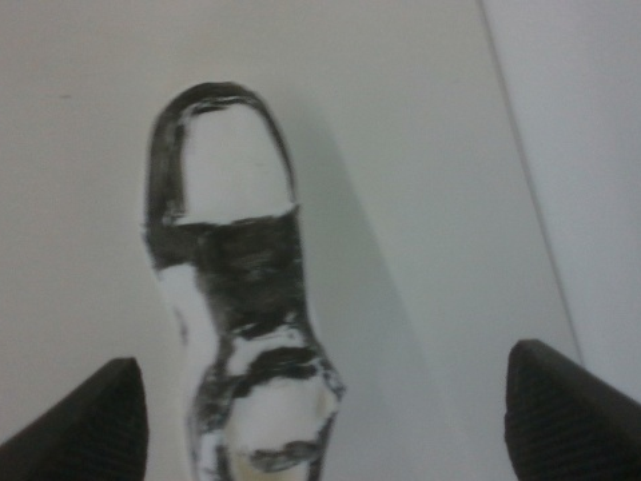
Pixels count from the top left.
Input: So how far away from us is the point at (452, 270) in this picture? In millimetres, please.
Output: 285 mm
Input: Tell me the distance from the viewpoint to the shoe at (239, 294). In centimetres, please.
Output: 19.0 cm
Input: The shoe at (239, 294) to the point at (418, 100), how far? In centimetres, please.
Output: 12.7 cm
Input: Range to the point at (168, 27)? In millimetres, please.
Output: 218 mm
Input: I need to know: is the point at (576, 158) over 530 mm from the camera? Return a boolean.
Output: false
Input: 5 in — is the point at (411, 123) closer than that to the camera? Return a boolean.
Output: false
